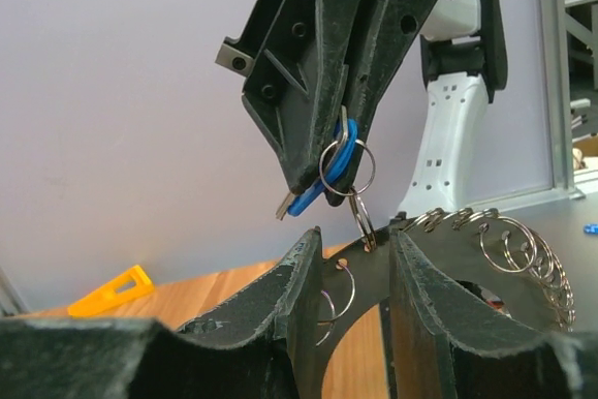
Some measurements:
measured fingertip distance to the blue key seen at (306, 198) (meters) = 0.02
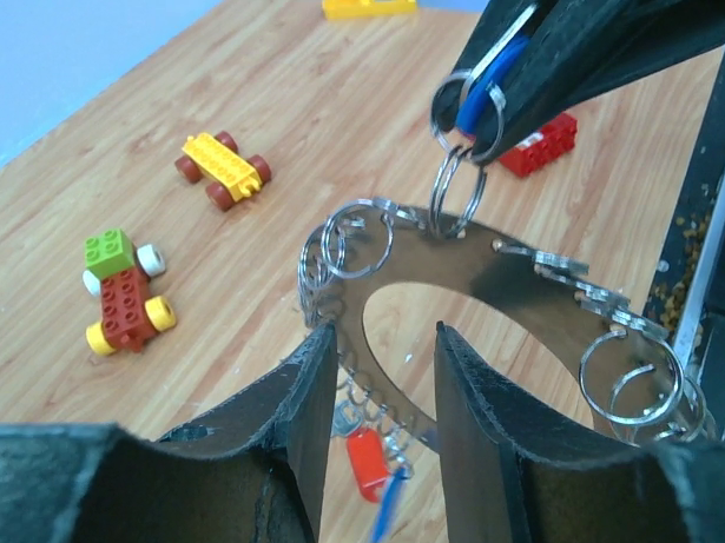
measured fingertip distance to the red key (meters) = 0.20
